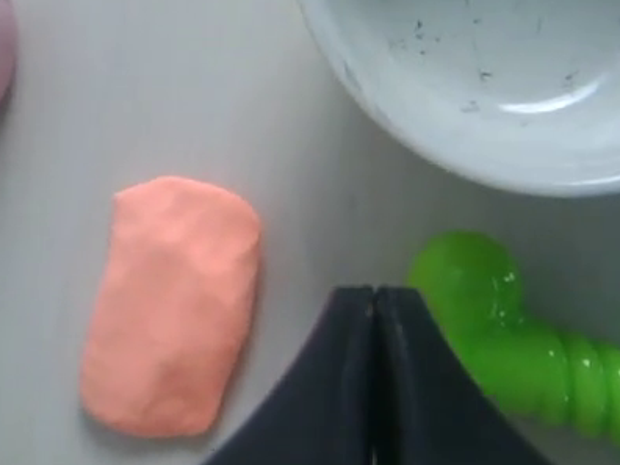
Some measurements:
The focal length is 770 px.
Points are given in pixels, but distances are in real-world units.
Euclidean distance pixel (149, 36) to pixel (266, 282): 78 mm
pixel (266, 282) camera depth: 223 mm
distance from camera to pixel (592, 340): 220 mm
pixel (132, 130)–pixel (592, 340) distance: 144 mm
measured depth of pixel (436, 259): 202 mm
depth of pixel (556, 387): 196 mm
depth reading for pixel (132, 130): 223 mm
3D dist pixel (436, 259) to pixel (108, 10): 117 mm
